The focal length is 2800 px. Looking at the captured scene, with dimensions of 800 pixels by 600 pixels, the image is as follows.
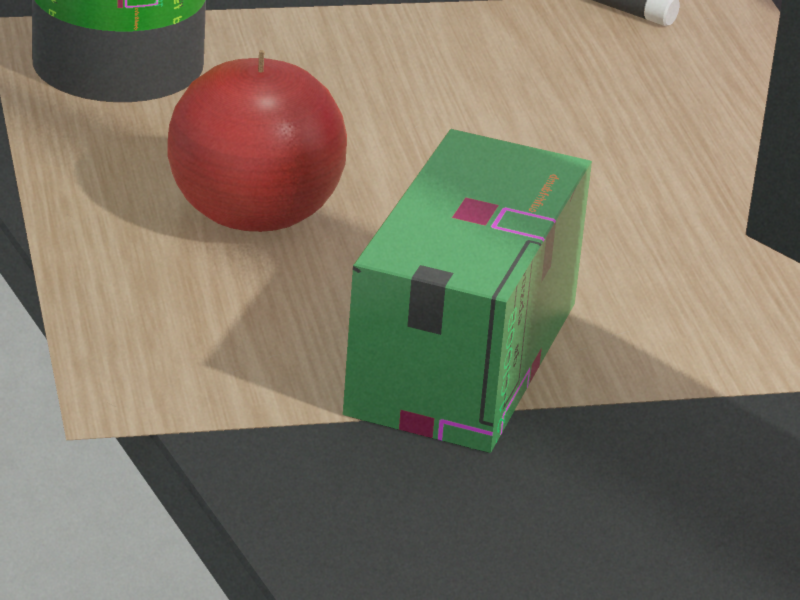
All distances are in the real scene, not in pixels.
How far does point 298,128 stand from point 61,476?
1.224m

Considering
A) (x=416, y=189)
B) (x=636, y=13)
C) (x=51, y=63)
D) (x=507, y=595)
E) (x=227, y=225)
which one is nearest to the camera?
(x=507, y=595)

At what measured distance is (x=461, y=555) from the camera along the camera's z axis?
1.111 meters

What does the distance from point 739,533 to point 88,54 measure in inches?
17.50

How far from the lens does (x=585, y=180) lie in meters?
1.228

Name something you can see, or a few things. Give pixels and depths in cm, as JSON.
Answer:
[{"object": "box", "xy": [465, 289], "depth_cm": 113.4}]

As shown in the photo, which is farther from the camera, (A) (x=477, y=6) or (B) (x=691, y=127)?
(A) (x=477, y=6)

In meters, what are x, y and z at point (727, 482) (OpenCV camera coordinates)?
(0.136, 0.076, 1.165)

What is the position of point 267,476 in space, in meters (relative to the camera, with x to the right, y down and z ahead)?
(-0.054, 0.072, 1.147)

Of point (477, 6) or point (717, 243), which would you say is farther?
point (477, 6)

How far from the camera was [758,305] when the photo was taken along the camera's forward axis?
50.53 inches

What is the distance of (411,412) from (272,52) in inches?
13.59

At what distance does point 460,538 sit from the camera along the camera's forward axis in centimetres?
112.1

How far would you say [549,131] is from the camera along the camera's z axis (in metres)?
1.409

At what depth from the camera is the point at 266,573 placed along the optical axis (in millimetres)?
1093

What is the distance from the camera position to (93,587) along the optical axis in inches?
91.08

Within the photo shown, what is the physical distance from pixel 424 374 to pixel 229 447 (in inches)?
3.41

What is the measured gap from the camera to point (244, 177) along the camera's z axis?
1.262 meters
